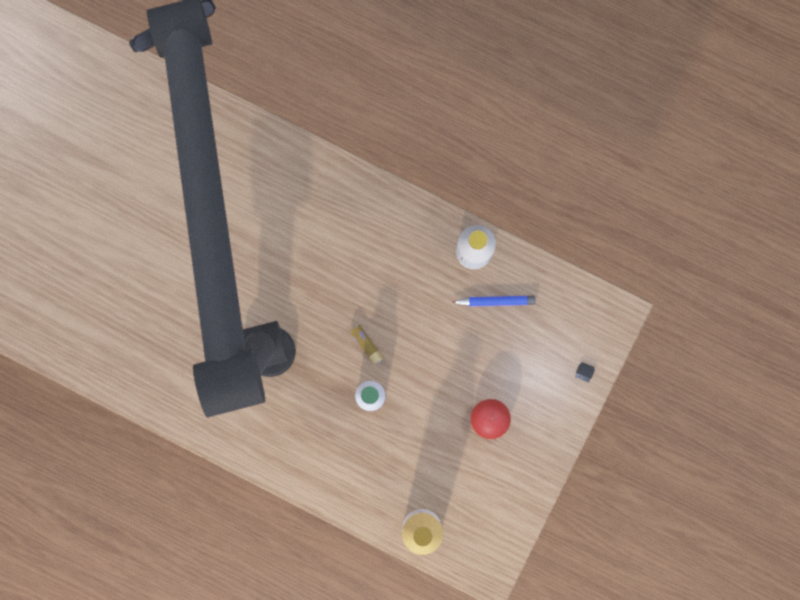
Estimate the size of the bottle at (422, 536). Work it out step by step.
Physical span: about 7.3 cm
Opposite edges: (422, 508), (422, 554)
Apparent span = 554 - 508 = 46 px
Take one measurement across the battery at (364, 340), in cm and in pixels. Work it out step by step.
Physical span: about 6.9 cm
Opposite edges: (355, 328), (379, 361)
Apparent span = sqrt((379 - 355)^2 + (361 - 328)^2) = 41 px
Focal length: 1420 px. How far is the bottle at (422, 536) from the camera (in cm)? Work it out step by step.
Depth = focal length * physical span / apparent span = 1420 * 7.3 / 46 = 225.3 cm
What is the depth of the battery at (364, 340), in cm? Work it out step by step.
Depth = focal length * physical span / apparent span = 1420 * 6.9 / 41 = 239.0 cm
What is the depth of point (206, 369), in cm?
168.5
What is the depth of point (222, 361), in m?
1.692
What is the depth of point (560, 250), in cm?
327.9
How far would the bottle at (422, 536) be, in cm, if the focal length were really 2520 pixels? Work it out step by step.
Depth = focal length * physical span / apparent span = 2520 * 7.3 / 46 = 399.9 cm
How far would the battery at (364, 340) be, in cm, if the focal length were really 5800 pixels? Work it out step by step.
Depth = focal length * physical span / apparent span = 5800 * 6.9 / 41 = 976.1 cm
